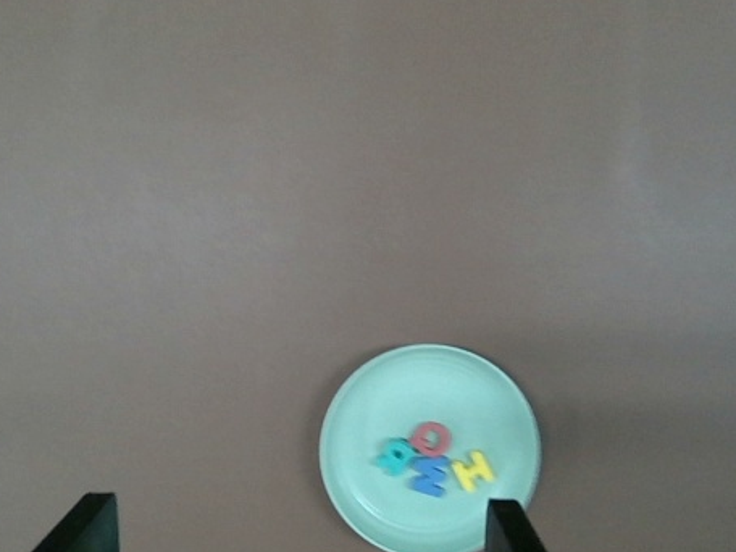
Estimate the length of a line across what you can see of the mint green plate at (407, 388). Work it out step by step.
Real size ~ 20.0 cm
Edges: (348, 524), (506, 376)
Size in the image = sqrt((506 - 348)**2 + (524 - 376)**2) = 216 px
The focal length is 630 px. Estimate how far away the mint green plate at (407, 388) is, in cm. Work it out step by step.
Distance from the camera = focal length * real size / size in the image = 630 * 20.0 / 216 = 58.3 cm
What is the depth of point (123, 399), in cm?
60.2
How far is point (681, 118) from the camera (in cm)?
58.7
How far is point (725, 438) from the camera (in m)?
0.591
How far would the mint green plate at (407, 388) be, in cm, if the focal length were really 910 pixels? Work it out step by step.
Distance from the camera = focal length * real size / size in the image = 910 * 20.0 / 216 = 84.3 cm
